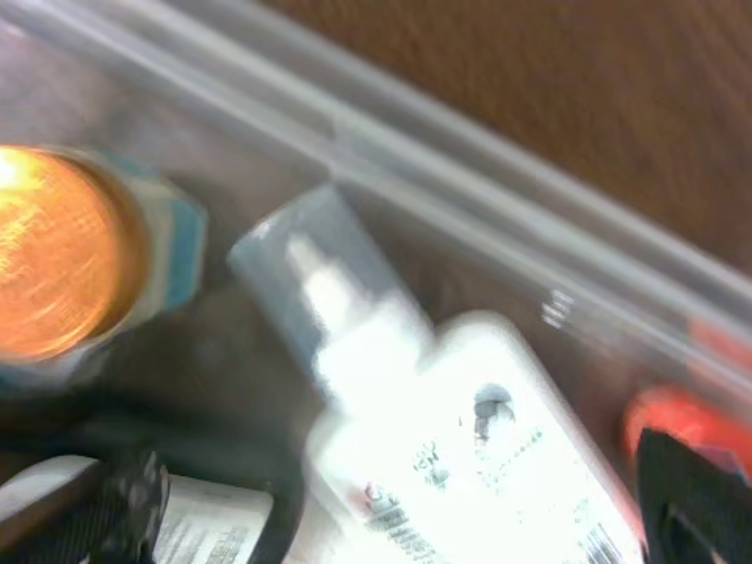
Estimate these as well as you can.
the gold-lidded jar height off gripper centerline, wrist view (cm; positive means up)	+3.4
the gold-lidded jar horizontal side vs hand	left
